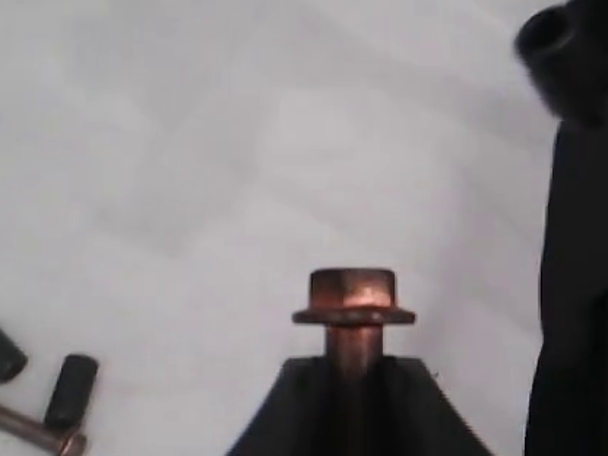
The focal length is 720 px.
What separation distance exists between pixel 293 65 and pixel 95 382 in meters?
0.32

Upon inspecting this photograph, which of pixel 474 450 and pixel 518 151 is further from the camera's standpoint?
pixel 518 151

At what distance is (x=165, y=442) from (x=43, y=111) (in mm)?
232

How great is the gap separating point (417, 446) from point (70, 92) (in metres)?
0.46

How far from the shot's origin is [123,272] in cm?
43.5

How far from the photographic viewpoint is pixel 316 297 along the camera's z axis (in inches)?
4.52

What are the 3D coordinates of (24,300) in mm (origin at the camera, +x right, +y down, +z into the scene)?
(-152, 39, 406)

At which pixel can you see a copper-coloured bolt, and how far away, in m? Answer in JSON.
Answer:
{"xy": [352, 317], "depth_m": 0.109}

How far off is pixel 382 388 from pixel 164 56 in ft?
1.58

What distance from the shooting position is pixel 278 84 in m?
0.58

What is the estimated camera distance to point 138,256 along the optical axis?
1.460 feet

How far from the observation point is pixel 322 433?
99 millimetres

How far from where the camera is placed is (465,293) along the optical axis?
0.52 m

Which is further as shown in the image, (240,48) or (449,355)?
(240,48)

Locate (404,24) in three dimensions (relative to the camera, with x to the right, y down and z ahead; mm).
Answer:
(97, -197, 691)

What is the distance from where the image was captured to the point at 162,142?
1.649 feet

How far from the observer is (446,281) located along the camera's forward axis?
1.711 feet

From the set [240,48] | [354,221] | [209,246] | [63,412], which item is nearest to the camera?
[63,412]
